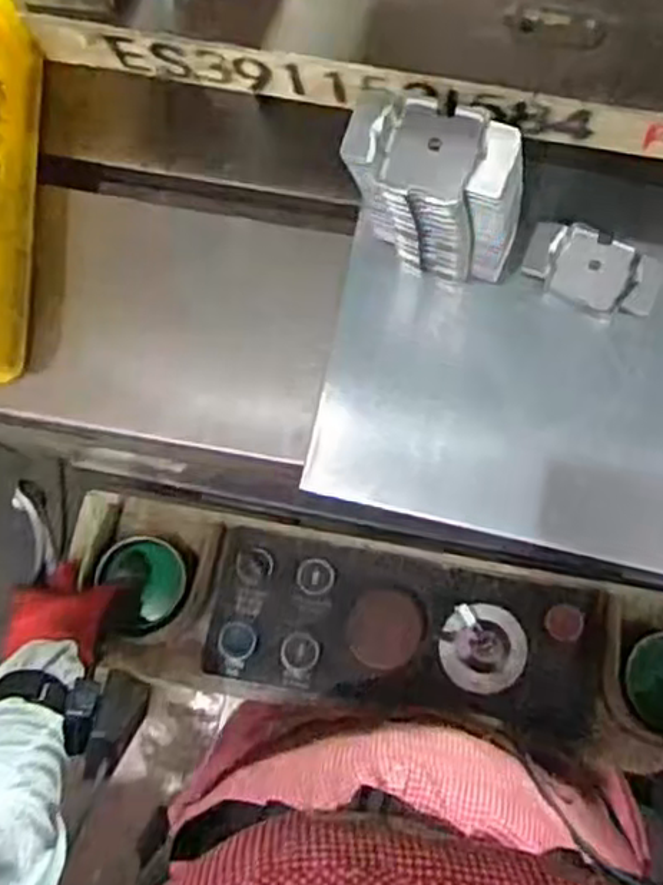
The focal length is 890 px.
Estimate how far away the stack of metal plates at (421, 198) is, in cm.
53.4
